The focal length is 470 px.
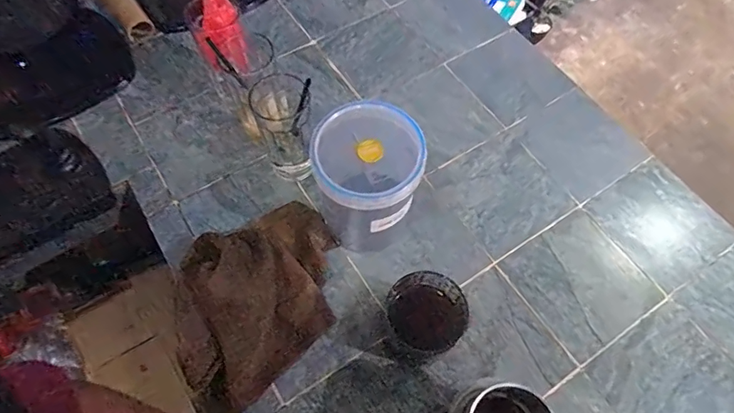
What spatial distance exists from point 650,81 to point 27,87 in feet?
7.758

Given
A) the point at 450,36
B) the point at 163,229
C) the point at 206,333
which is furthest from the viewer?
the point at 450,36

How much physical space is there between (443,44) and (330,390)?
56.0 centimetres

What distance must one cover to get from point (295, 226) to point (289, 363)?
0.163 m

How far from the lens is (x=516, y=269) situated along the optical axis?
0.593 meters

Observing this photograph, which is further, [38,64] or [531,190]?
[38,64]

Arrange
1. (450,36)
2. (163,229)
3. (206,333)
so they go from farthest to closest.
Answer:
(450,36), (163,229), (206,333)

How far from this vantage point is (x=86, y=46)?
2.570 ft

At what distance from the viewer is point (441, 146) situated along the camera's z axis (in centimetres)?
67.2

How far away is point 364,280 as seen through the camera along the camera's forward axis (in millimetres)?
585

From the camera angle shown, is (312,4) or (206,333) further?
(312,4)

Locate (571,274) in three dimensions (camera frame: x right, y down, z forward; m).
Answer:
(0.256, 0.085, 0.591)

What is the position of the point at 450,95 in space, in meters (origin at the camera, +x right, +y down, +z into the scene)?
(0.128, -0.170, 0.724)

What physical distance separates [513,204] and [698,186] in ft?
5.524

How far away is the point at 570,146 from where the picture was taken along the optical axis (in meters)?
0.686

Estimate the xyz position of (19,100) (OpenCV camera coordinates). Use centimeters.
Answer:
(-58.4, -17.8, 79.3)

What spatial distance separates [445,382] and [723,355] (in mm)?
327

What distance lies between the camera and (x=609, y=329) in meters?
0.560

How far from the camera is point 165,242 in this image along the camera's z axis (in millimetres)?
625

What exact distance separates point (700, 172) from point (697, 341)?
5.590ft

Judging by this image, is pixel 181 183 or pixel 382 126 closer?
pixel 382 126

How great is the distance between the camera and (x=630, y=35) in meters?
2.314

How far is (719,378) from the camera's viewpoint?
53.6 cm
